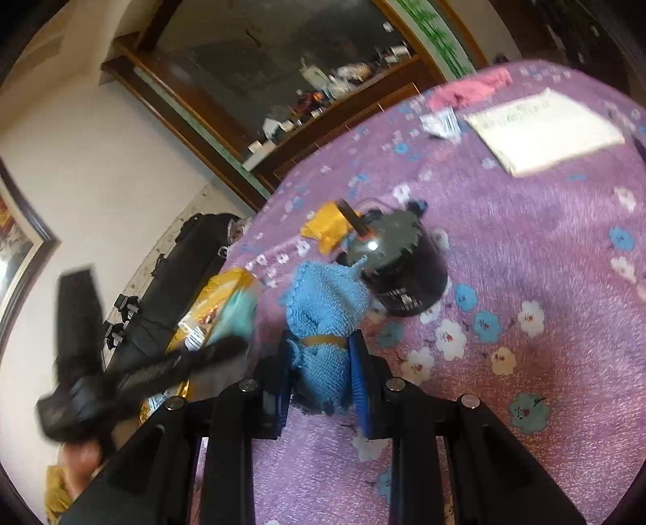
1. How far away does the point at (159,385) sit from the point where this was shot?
4 in
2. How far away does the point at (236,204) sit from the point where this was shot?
74 in
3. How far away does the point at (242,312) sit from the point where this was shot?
8 in
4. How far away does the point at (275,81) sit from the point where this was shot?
45 in
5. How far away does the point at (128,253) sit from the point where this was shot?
47 in
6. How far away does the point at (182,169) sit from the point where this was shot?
62 in
